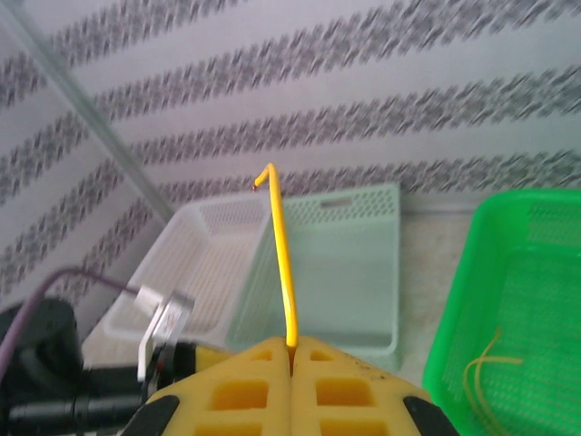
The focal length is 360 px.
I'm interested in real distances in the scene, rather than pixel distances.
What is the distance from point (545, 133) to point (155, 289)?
2.428 ft

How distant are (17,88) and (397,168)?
78.4cm

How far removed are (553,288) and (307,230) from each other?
438 millimetres

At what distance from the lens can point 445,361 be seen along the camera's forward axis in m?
0.399

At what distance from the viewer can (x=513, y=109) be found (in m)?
0.523

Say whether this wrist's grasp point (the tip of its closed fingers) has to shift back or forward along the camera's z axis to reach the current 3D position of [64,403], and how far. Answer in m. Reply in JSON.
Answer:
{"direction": "forward", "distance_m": 0.197}

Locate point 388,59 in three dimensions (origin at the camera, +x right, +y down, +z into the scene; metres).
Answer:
(0.149, -0.246, 0.537)

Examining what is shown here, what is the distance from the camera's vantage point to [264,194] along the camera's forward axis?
2.488 ft

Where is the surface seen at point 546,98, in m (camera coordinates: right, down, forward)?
(0.361, -0.174, 0.497)

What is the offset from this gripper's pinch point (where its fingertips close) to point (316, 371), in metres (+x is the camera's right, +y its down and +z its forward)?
(0.005, -0.005, -0.020)

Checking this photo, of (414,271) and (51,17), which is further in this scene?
(51,17)

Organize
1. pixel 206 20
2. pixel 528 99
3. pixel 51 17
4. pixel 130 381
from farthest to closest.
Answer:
pixel 51 17
pixel 206 20
pixel 528 99
pixel 130 381

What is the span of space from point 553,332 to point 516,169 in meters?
0.267

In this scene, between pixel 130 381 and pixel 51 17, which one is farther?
pixel 51 17

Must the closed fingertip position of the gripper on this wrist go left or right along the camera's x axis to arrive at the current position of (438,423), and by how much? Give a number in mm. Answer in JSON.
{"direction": "right", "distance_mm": 23}

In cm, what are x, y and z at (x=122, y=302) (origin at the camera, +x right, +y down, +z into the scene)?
(-31.6, 15.0, 66.6)

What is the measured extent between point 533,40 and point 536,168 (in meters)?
0.206

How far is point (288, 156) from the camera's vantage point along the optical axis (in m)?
0.747

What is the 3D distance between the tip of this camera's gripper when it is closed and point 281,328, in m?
0.545

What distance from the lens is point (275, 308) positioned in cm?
65.3

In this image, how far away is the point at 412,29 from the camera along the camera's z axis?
19.55 inches

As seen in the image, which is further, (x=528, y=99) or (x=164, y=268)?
(x=164, y=268)

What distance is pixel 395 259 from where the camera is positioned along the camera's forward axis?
1.758 feet

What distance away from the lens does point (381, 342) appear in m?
0.531

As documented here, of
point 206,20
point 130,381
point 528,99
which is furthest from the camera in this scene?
point 206,20

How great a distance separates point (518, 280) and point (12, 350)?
600 mm

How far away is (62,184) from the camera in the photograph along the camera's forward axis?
805mm
